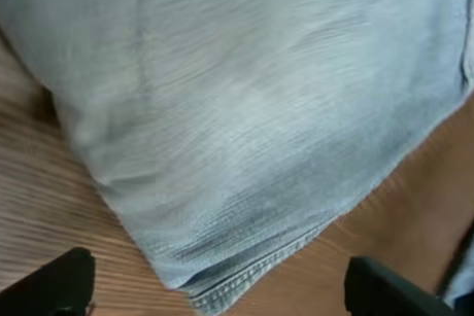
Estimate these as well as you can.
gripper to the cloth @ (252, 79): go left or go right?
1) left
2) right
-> 2
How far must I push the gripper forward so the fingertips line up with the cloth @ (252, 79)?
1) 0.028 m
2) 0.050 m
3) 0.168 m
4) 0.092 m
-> 4
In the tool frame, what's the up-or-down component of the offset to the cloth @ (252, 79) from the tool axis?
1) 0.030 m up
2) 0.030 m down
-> 1
